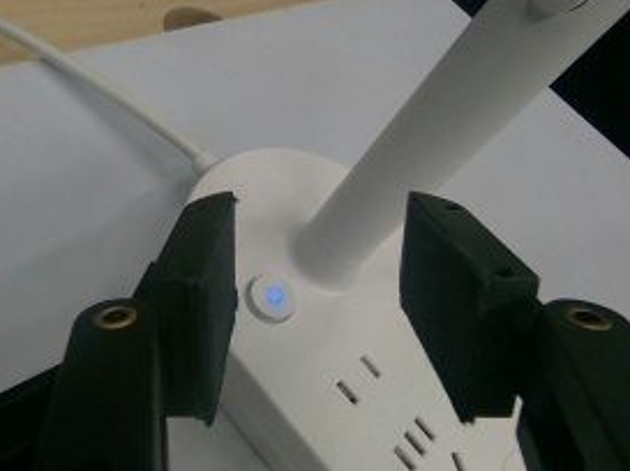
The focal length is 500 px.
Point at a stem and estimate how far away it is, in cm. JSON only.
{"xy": [386, 190], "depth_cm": 13.5}
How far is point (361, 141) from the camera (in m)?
0.273
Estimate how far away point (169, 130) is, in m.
0.202
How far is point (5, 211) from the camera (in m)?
0.172
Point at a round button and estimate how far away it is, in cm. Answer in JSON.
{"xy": [273, 296], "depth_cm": 15.5}
